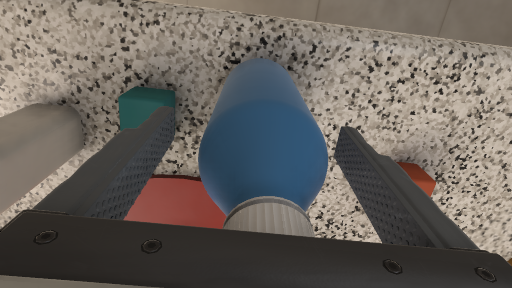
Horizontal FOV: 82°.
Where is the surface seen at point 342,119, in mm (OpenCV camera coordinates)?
(88, -25, 300)

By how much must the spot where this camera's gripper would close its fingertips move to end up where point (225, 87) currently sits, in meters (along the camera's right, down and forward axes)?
(-0.023, -0.033, 0.004)

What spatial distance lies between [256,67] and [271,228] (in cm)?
16.3

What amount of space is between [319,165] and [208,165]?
2.00 inches

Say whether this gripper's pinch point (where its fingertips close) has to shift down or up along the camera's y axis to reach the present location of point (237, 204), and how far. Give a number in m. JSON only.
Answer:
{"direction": "down", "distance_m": 0.030}

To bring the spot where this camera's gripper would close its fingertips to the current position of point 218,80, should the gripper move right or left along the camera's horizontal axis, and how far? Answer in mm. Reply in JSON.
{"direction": "left", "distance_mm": 37}

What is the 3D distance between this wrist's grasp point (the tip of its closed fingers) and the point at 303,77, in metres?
0.103

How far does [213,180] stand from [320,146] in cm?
5.2

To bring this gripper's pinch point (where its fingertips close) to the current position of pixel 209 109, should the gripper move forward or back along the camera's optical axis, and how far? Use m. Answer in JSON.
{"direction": "forward", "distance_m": 0.087}

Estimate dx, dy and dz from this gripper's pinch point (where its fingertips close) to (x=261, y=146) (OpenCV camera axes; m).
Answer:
(0.002, 0.009, -0.087)

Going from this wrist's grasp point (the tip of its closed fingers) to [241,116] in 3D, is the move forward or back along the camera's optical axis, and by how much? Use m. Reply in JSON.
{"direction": "back", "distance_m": 0.074}

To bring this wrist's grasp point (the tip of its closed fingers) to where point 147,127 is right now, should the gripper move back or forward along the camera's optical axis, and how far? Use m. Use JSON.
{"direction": "back", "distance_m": 0.047}

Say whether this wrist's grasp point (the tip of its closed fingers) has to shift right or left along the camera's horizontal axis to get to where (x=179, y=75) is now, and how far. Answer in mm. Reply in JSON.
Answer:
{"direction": "left", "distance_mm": 73}

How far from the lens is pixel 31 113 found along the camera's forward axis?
0.266 metres

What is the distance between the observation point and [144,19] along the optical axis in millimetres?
262

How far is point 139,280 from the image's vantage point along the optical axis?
0.061 meters

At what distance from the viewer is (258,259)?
7.0 cm

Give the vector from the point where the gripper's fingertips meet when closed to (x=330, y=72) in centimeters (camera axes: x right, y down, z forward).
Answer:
(7.0, -6.0, 7.3)

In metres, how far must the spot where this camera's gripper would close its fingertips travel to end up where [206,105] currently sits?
0.103

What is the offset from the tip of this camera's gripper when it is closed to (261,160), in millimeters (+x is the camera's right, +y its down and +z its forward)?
(1, 15, -91)
